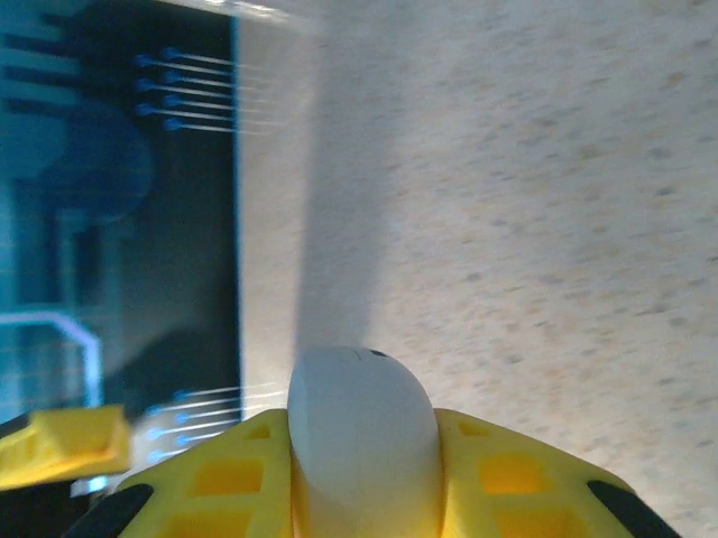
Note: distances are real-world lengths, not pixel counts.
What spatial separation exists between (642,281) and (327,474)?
10.5 centimetres

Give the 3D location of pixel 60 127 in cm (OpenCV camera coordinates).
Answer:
(-43.0, -20.9, 62.1)

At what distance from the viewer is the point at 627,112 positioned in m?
0.126

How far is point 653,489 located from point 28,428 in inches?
8.28

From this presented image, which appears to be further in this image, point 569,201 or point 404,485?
point 569,201

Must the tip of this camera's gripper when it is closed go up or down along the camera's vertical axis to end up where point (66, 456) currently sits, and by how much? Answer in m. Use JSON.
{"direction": "down", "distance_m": 0.035}

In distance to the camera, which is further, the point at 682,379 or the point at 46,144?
the point at 46,144

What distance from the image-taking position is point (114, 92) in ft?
2.133

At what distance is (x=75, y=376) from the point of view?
636mm

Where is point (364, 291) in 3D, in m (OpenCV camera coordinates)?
(0.002, 0.012, 0.285)

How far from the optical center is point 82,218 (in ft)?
2.085

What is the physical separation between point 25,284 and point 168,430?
30.0cm

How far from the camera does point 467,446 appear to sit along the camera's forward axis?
7.5 centimetres

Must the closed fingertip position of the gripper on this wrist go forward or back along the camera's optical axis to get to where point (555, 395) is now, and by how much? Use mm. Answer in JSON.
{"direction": "forward", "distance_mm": 59}

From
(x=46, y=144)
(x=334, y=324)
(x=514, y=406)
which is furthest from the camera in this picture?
(x=46, y=144)

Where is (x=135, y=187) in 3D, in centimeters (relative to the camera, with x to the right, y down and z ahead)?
(-34.3, -13.1, 66.5)

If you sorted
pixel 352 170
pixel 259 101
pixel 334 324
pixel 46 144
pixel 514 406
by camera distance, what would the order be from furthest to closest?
pixel 46 144 → pixel 259 101 → pixel 334 324 → pixel 352 170 → pixel 514 406

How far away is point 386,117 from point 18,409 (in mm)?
670

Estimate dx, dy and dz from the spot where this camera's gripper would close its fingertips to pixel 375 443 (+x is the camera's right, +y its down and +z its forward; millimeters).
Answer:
(1, -7, -21)

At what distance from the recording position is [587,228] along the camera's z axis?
0.456 ft

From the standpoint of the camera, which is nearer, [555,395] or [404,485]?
[404,485]

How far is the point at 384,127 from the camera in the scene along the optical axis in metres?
0.255

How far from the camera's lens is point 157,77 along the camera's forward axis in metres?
0.674

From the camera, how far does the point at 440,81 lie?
0.206 m

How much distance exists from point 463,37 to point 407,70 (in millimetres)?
46

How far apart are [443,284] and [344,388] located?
0.137 metres

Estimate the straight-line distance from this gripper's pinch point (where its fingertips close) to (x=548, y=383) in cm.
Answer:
9.0
